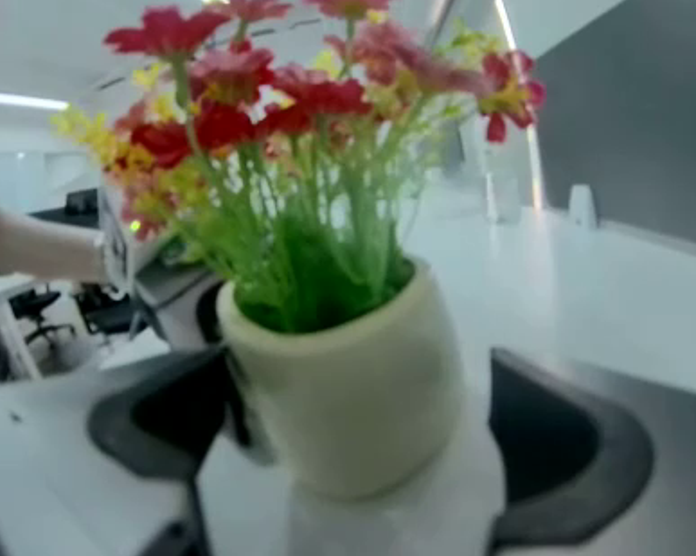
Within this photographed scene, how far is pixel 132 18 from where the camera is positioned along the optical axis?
67.88 inches

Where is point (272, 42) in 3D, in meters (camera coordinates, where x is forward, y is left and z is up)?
(2.692, 1.037, 3.080)

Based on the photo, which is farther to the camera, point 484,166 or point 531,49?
point 531,49

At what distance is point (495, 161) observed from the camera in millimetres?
377

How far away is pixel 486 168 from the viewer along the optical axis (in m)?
0.39

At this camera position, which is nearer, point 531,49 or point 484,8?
point 531,49

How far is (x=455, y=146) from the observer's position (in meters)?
0.74

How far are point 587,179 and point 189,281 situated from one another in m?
0.45

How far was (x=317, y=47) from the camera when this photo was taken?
8.923ft

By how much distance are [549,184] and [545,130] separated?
90 millimetres

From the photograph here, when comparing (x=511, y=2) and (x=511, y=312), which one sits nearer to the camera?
(x=511, y=312)

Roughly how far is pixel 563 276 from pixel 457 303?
0.371ft

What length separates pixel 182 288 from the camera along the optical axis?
0.467 ft

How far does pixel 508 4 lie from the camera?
1.800 ft

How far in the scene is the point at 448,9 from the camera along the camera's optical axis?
37.97 inches

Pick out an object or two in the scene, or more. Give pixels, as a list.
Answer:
- small flower pot [355, 387]

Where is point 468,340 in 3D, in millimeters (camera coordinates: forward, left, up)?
(200, -91, -50)

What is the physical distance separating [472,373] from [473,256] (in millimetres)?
208
